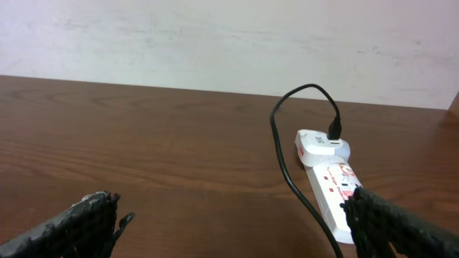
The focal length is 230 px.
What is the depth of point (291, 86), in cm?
59.9
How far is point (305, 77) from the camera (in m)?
0.585
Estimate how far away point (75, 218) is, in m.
0.074
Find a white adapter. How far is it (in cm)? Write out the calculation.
Location: (324, 154)
Opposite edges: (313, 191), (355, 175)
Size in pixels = √((355 − 313)² + (191 − 175)²) = 45 px
Actual size ≈ 6.5 cm
Depth = focal length × actual size ÷ size in pixels = 230 × 6.5 ÷ 45 = 33.2 cm
